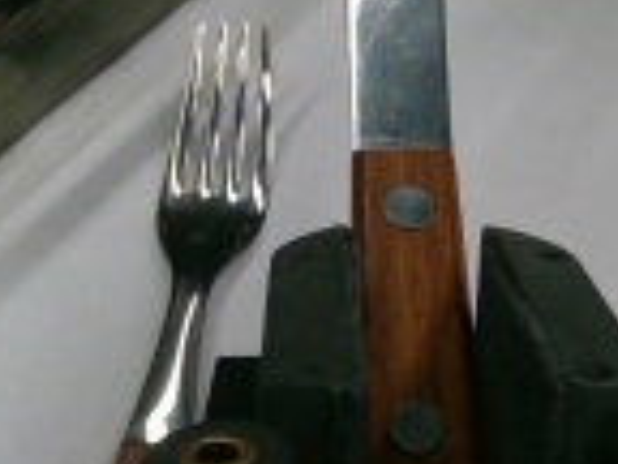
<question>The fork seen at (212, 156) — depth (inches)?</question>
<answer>8.8 in</answer>
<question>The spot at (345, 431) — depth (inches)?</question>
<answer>2.9 in</answer>
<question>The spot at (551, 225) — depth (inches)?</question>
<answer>8.4 in</answer>
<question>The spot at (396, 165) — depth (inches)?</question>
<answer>4.0 in</answer>
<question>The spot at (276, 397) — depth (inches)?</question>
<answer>2.9 in</answer>
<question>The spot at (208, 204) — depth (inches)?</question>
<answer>8.4 in</answer>
